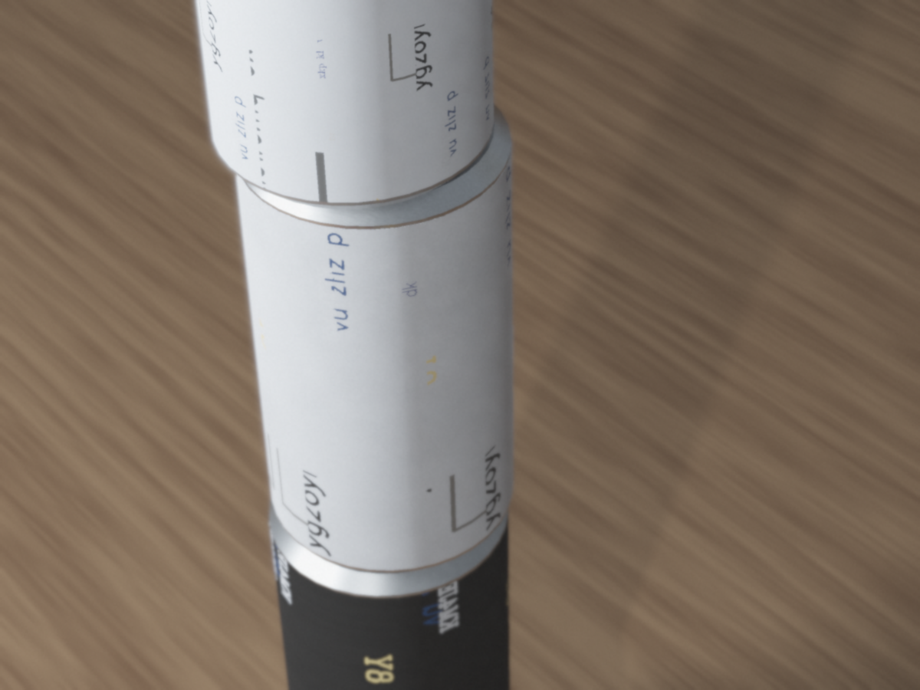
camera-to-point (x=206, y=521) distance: 844 millimetres.
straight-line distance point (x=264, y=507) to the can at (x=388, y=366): 354 millimetres.
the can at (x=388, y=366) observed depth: 506 millimetres.
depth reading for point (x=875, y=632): 792 millimetres.
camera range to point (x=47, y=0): 1147 millimetres.
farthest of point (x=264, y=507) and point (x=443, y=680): Point (x=264, y=507).
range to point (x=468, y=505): 547 millimetres.
